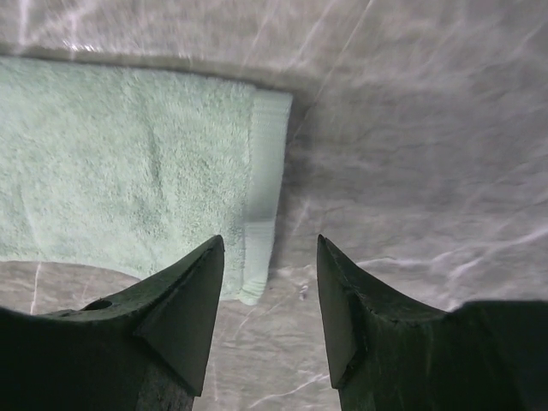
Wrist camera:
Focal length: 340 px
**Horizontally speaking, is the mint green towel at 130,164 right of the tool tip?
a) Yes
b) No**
b

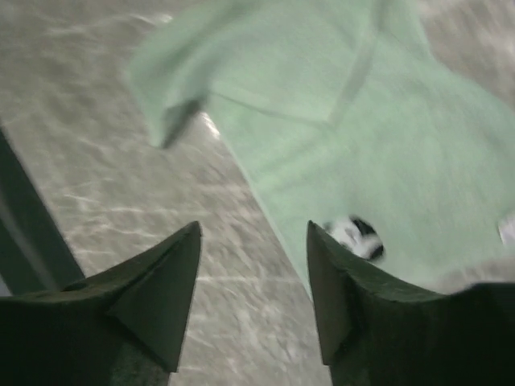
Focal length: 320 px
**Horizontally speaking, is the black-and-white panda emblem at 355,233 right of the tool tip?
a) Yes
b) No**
a

